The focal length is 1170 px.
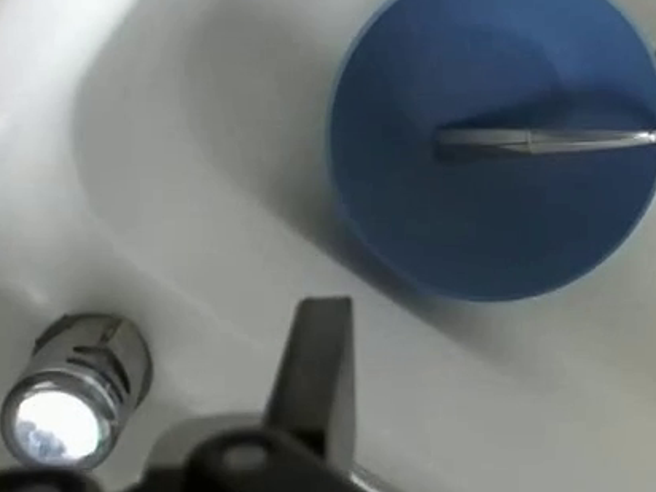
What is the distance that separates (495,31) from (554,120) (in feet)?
0.191

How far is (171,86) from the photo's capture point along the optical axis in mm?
563

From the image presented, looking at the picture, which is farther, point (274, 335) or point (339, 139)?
point (339, 139)

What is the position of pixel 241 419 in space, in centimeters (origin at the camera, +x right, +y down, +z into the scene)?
(-3.4, 6.9, 47.6)

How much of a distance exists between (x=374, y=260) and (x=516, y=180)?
9.2cm

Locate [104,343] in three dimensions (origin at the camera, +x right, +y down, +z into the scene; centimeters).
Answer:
(-8.2, 3.6, 44.6)

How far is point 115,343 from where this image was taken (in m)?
0.449

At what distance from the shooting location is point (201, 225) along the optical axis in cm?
50.4

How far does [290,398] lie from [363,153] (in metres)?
0.470

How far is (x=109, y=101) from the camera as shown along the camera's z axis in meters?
0.480

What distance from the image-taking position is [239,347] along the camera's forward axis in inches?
18.58

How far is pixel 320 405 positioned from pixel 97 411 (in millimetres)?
300

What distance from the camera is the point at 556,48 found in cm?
60.6

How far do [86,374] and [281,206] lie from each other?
19.3cm

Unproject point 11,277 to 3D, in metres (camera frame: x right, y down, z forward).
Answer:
(-0.120, 0.012, 0.463)

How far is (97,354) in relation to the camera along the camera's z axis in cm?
43.5

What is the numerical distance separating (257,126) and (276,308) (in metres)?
0.156

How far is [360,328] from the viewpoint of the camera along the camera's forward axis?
1.810 ft

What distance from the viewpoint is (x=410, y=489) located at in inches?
19.51
